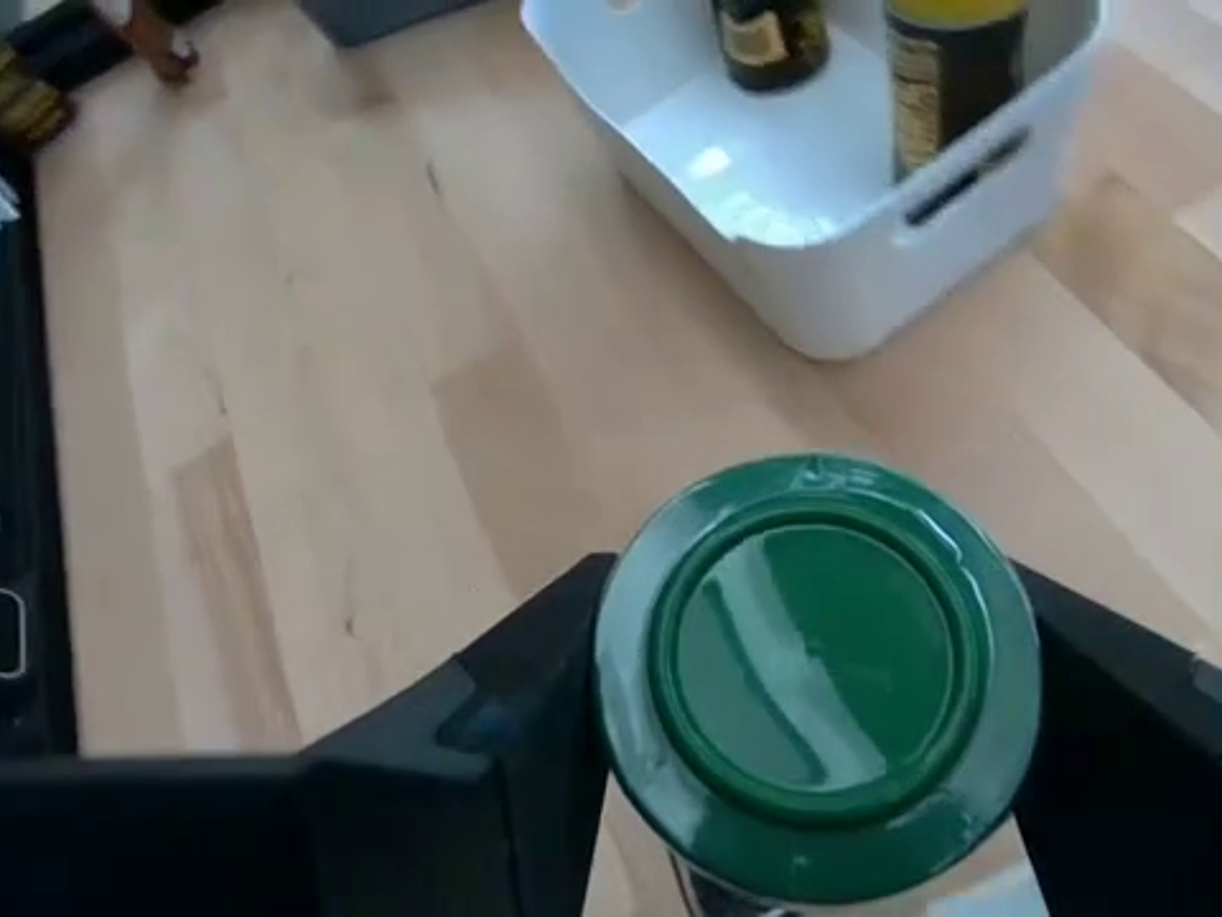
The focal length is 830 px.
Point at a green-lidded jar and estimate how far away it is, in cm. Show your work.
Pixel: (818, 653)
Opposite edges: (596, 680), (1039, 680)
Span in pixels = 1039 - 596 = 443 px
Physical span ≈ 4.2 cm
Distance = focal length * physical span / span in pixels = 830 * 4.2 / 443 = 7.9 cm
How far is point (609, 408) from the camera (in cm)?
33.3
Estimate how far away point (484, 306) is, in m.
0.377
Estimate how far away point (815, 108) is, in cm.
37.2
